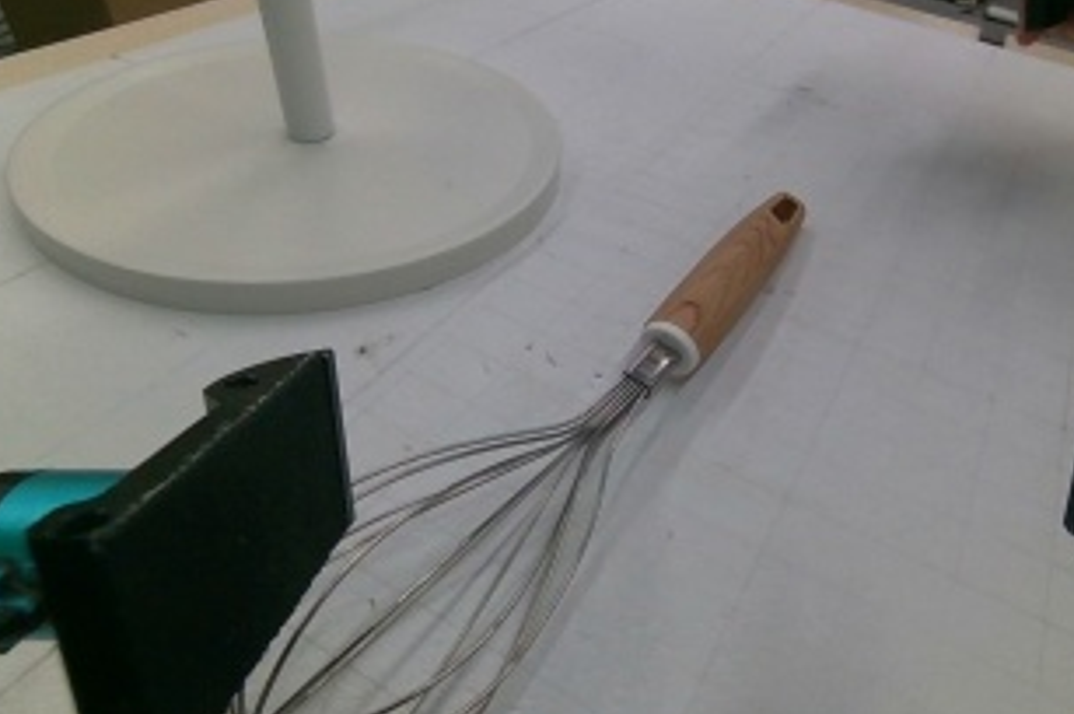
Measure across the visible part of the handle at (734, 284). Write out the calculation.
Physical span ≈ 2.0 cm
Edge pixels: (705, 259), (750, 298)
Span in pixels = √((750 − 705)² + (298 − 259)²) = 60 px
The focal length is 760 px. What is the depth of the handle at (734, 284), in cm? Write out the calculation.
Distance from the camera = focal length × physical span ÷ span in pixels = 760 × 2.0 ÷ 60 = 25.3 cm
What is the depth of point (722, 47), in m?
0.480
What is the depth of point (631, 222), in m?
0.314
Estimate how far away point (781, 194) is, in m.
0.322
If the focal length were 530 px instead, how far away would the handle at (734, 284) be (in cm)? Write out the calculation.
Distance from the camera = focal length × physical span ÷ span in pixels = 530 × 2.0 ÷ 60 = 17.7 cm
